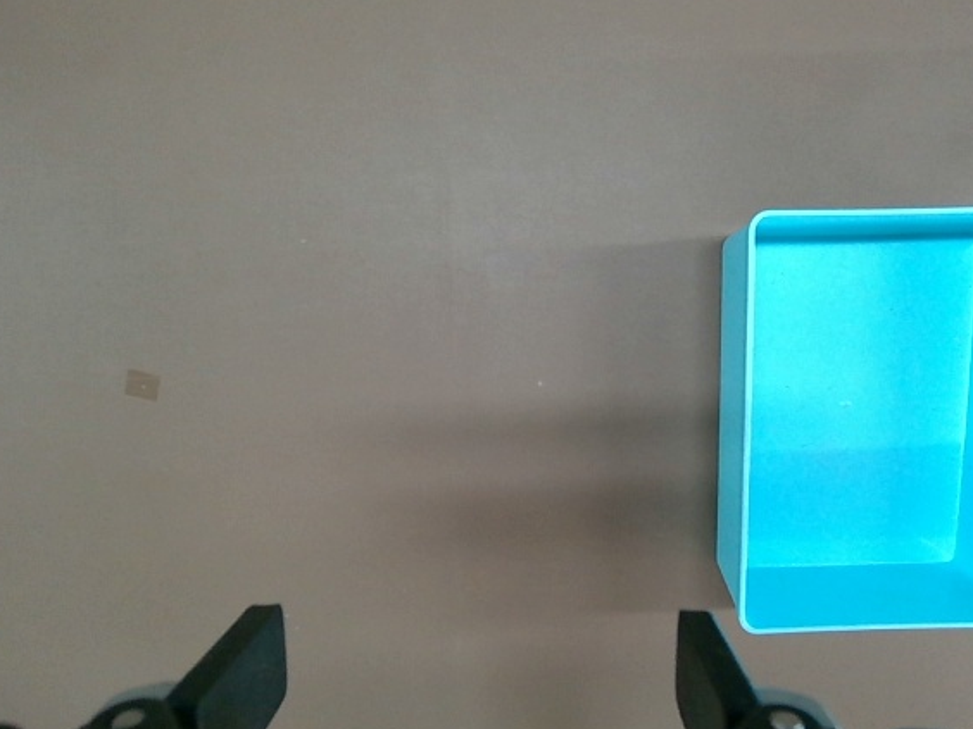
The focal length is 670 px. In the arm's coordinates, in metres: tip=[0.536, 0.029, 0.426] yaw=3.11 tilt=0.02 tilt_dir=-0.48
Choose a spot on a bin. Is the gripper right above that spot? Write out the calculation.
Bin: pixel (730, 417)
Going straight down, the gripper lands at: (523, 398)
Offset right in the picture: about 0.171 m
Offset up in the picture: about -0.013 m
Picture right, in the arm's axes = (cos(yaw), sin(yaw)) = (cos(3.11), sin(3.11)) = (-1.000, 0.032)
Picture up, in the arm's axes = (-sin(yaw), cos(yaw)) = (-0.032, -1.000)
Move = offset right * picture right + offset up * picture up = 0.171 * (-1.000, 0.032) + (-0.013) * (-0.032, -1.000) = (-0.171, 0.018) m
Goal = tip + move = (0.536, 0.029) + (-0.171, 0.018) = (0.365, 0.047) m
Distance to move = sqrt((-0.171)^2 + 0.018^2) = 0.172 m
Lined up (within 0.02 m)? 0.172 >= 0.02, so no
